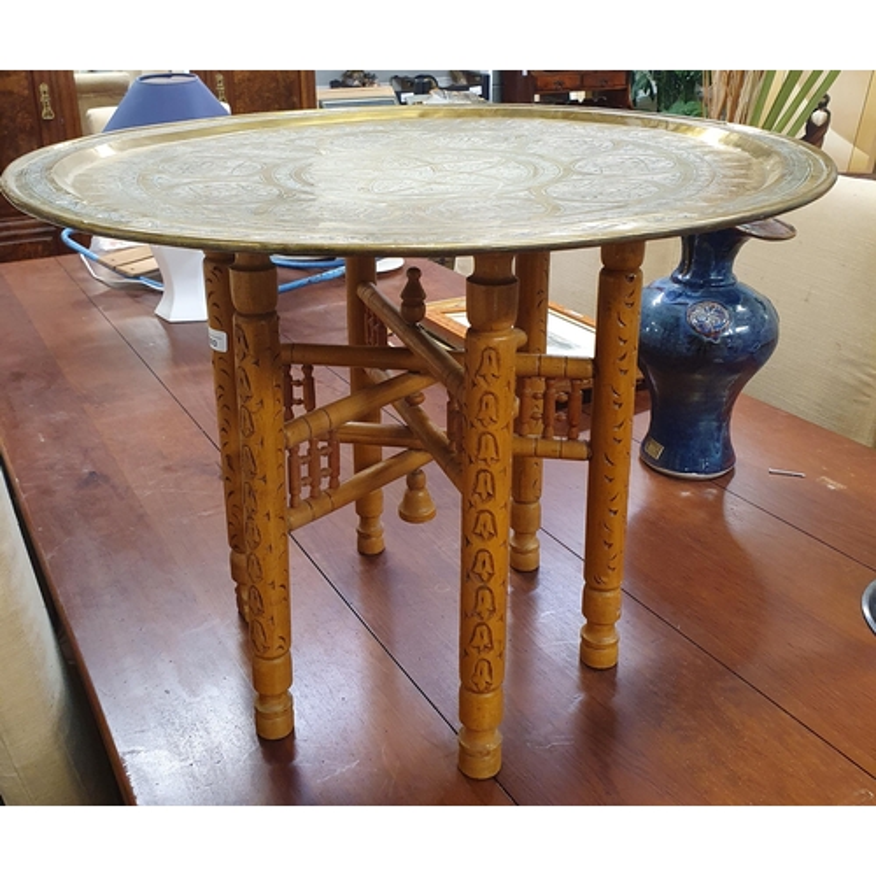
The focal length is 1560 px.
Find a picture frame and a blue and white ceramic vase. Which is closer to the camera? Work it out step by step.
Picture frame: pixel (558, 328), depth ≈ 243.6 cm
Blue and white ceramic vase: pixel (703, 351), depth ≈ 203.7 cm
Depths: 203.7 < 243.6
Closer to the camera: blue and white ceramic vase
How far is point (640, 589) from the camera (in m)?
1.924
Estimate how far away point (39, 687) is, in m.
1.707
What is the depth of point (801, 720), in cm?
171.2
